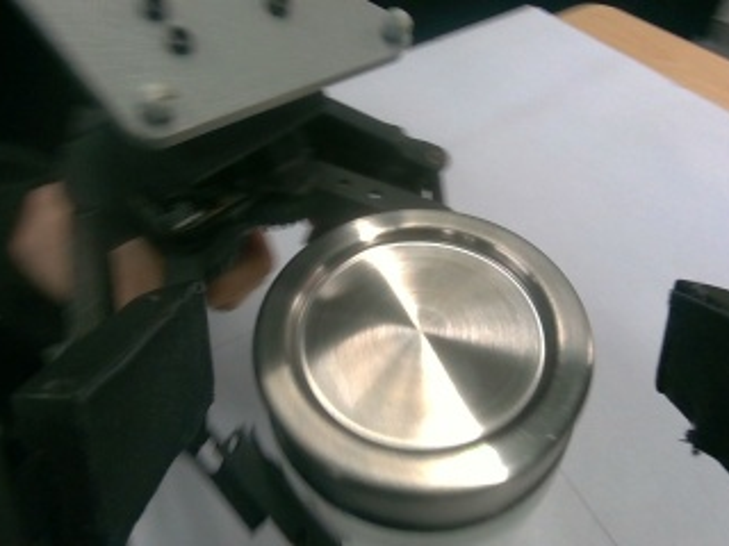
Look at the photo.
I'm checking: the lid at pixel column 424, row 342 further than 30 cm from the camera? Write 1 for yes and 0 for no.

0

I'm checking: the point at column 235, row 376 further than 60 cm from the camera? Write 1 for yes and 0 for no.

0

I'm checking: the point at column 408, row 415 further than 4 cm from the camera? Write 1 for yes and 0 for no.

1

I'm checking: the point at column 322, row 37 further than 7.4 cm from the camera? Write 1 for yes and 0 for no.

1

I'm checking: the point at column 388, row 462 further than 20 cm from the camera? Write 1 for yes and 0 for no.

0

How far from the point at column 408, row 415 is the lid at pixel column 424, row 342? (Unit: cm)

1.6

